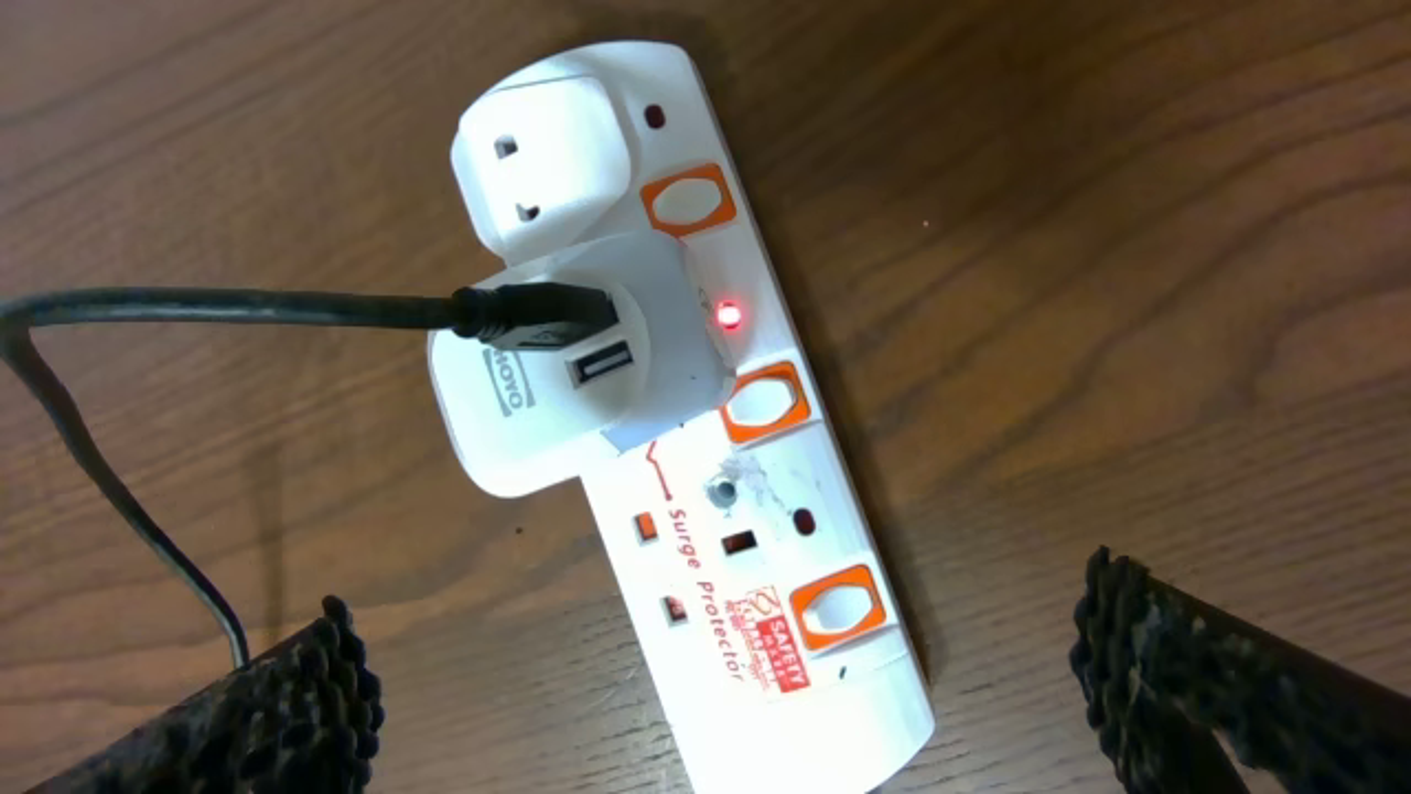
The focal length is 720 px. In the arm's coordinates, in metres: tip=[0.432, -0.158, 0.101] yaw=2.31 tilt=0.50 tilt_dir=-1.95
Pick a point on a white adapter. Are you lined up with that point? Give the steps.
White adapter: pixel (589, 157)
Spot straight below the gripper: (780, 538)
Gap right in the image ≈ -0.046 m
Gap up in the image ≈ 0.095 m
Image right, in the arm's axes = (cos(yaw), sin(yaw)) = (cos(2.31), sin(2.31)) = (-0.674, 0.739)
Image up, in the arm's axes = (-sin(yaw), cos(yaw)) = (-0.739, -0.674)
Move = gap right · image right + gap up · image up = -0.046 · (-0.674, 0.739) + 0.095 · (-0.739, -0.674) = (-0.039, -0.098) m
Goal = tip + move = (0.432, -0.158) + (-0.039, -0.098) = (0.393, -0.256) m
Length of the move = √((-0.039)² + (-0.098)²) = 0.105 m
Lined up (within 0.02 m)? 0.105 ≥ 0.02, so no
